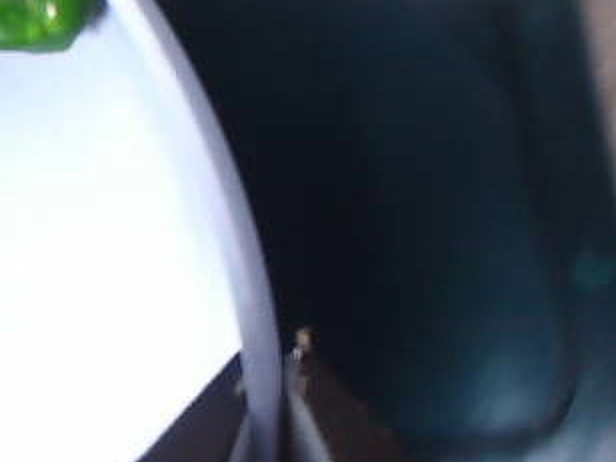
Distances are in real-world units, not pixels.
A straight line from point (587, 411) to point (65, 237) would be 98 mm long.
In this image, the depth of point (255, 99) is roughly 191 mm.
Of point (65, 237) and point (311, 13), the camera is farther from point (311, 13).
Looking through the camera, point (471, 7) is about 170 mm away.
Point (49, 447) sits 173 mm from the camera.
